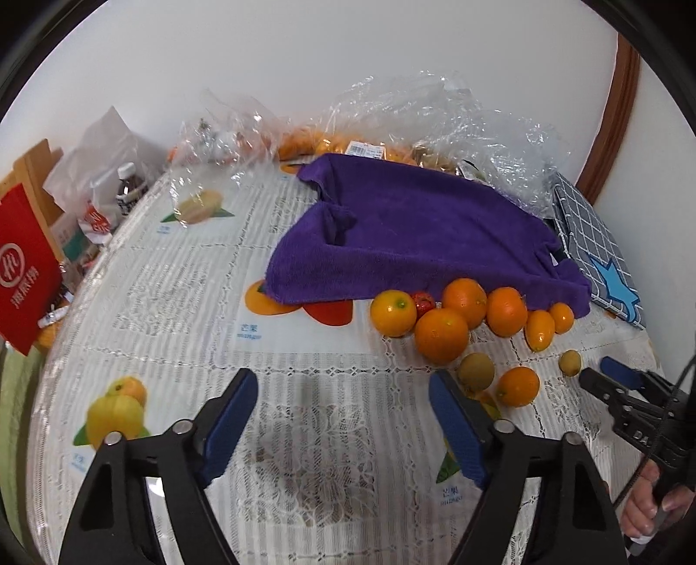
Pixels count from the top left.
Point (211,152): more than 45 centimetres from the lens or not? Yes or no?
no
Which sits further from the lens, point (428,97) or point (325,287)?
point (428,97)
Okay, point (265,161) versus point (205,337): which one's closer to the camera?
point (205,337)
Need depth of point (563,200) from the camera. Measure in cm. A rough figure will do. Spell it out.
thirty-five centimetres
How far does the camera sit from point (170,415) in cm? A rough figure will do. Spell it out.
thirteen centimetres
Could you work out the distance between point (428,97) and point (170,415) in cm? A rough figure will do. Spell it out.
fifty-five centimetres
